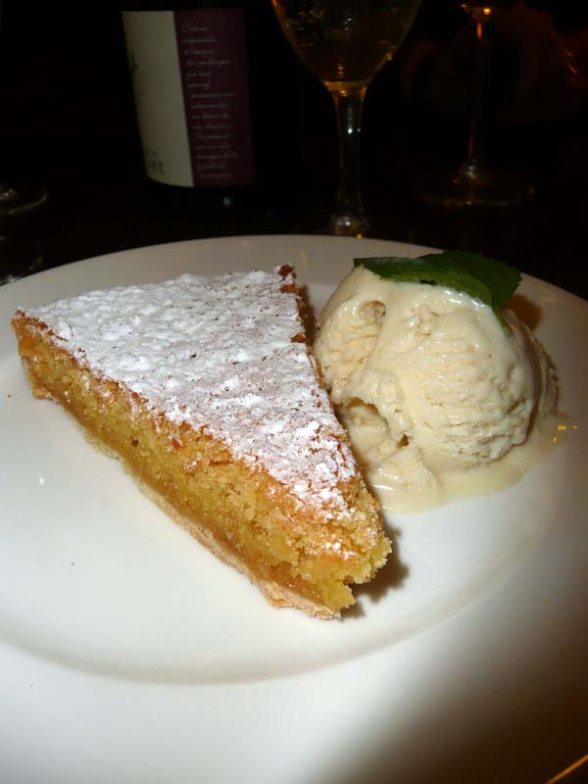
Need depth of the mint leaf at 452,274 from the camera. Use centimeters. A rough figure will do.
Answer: 28 cm
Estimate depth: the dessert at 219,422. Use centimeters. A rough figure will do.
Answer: 26 cm
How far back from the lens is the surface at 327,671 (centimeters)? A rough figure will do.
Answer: 23 cm
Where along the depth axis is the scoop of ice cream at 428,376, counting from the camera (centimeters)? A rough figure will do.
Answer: 28 cm
